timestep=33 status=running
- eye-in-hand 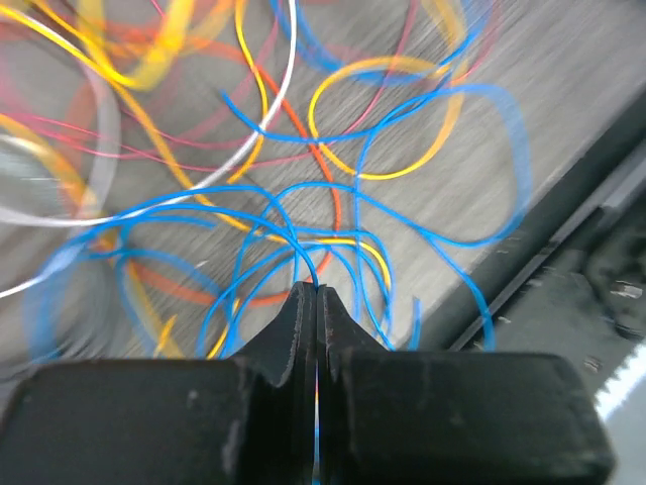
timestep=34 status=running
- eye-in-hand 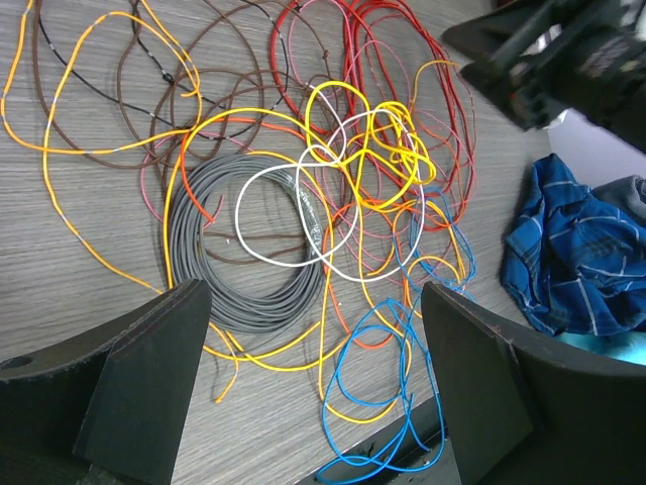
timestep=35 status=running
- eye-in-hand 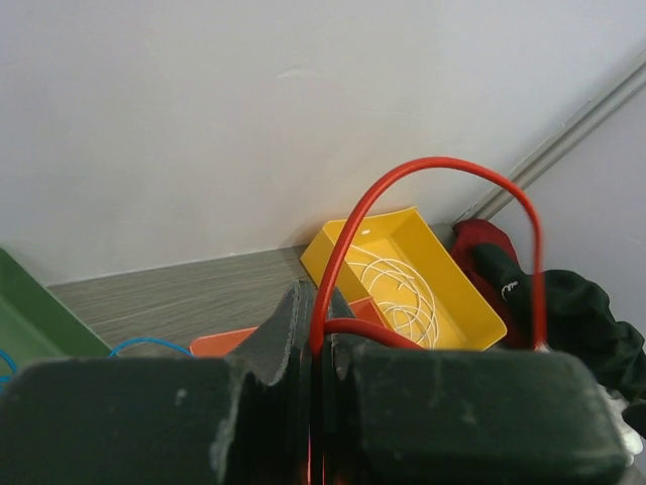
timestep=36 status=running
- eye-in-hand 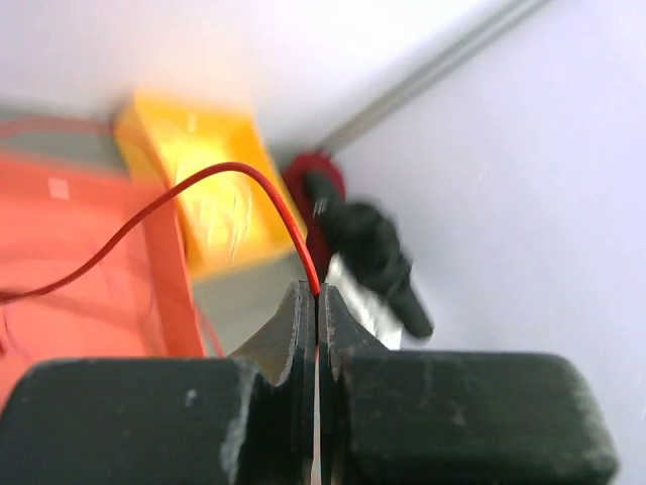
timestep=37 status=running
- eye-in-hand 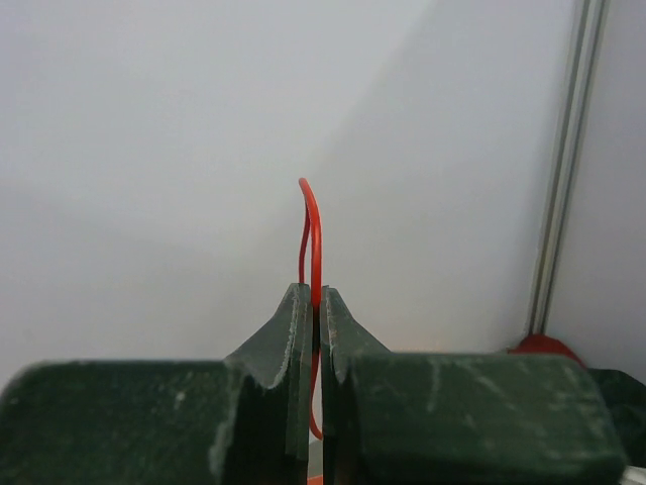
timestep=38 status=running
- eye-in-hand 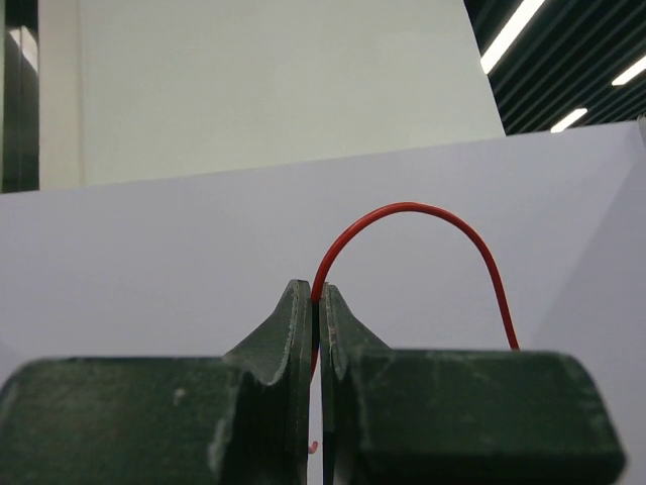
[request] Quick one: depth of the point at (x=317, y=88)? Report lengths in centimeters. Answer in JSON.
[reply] {"value_cm": 64.5}
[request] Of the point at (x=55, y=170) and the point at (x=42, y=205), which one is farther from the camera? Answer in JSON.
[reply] {"value": "point at (x=55, y=170)"}
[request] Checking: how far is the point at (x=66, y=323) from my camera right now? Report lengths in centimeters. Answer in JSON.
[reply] {"value_cm": 48.3}
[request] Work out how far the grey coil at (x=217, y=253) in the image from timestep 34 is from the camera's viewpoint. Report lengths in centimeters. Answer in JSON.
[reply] {"value_cm": 25.9}
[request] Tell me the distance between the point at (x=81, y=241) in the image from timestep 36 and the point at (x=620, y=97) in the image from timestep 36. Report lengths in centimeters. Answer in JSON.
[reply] {"value_cm": 67.0}
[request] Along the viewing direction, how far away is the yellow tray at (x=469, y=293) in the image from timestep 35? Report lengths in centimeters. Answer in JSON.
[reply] {"value_cm": 50.5}
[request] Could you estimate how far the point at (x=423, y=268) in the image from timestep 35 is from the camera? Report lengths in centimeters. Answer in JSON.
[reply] {"value_cm": 54.6}
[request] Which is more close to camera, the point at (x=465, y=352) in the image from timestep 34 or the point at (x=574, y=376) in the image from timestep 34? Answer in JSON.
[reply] {"value": "point at (x=574, y=376) in the image from timestep 34"}
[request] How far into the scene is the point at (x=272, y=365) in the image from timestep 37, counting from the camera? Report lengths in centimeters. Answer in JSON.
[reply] {"value_cm": 7.3}
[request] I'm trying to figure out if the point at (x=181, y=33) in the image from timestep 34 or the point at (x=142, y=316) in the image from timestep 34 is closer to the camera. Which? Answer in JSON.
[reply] {"value": "point at (x=142, y=316) in the image from timestep 34"}
